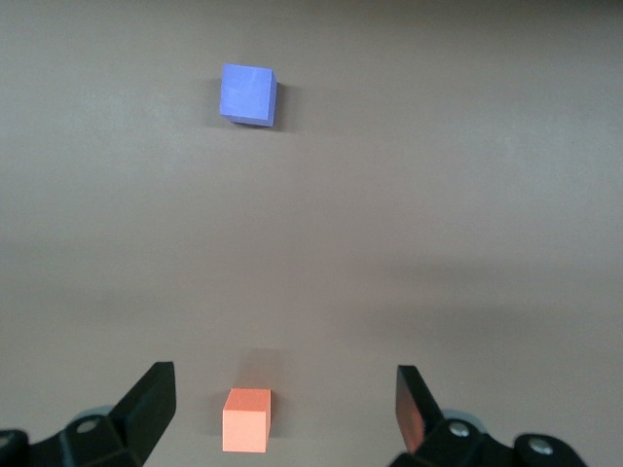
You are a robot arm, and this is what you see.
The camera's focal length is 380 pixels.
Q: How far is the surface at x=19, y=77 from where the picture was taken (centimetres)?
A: I'd estimate 50.9 cm.
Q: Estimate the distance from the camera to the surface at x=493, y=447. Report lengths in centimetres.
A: 10.4 cm from the camera.
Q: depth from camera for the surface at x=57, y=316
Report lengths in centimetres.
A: I'd estimate 55.9 cm.
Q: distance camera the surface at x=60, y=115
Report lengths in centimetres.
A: 51.6 cm or so.
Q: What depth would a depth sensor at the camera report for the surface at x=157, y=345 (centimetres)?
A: 56.7 cm from the camera.
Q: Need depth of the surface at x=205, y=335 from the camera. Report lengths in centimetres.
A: About 56.5 cm from the camera.
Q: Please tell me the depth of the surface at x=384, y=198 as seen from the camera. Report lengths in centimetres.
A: Looks like 53.7 cm.
